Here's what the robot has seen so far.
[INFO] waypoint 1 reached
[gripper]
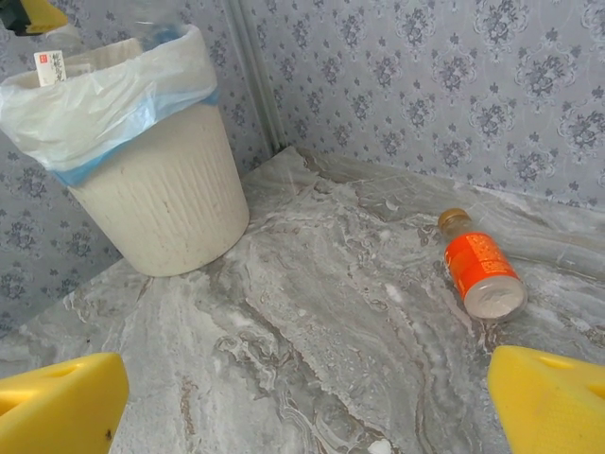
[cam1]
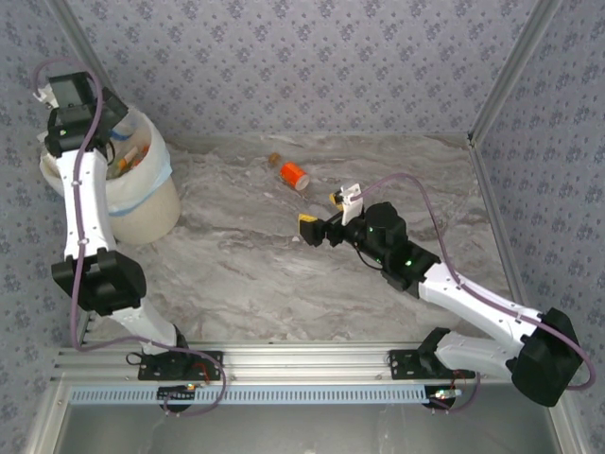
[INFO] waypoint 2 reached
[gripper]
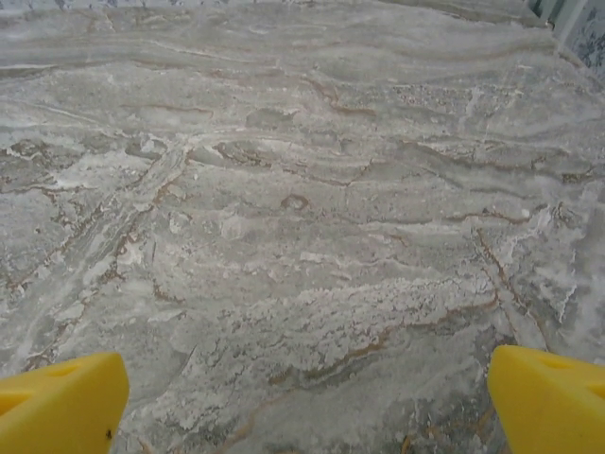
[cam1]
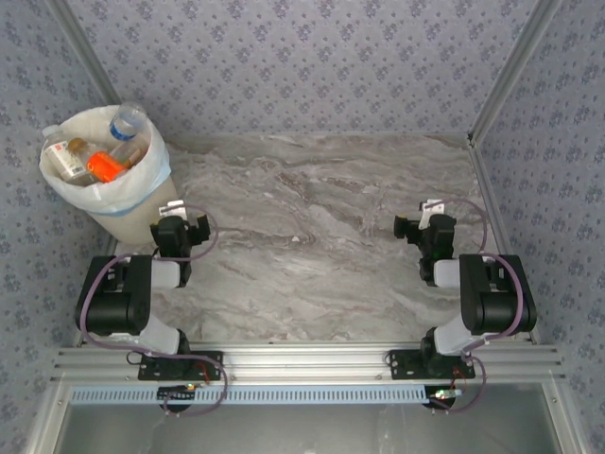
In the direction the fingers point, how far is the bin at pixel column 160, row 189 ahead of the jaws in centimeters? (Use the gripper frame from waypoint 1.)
That'd be 38.5 centimeters.
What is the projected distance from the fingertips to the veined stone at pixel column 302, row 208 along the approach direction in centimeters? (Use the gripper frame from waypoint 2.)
Approximately 11.5 centimeters.
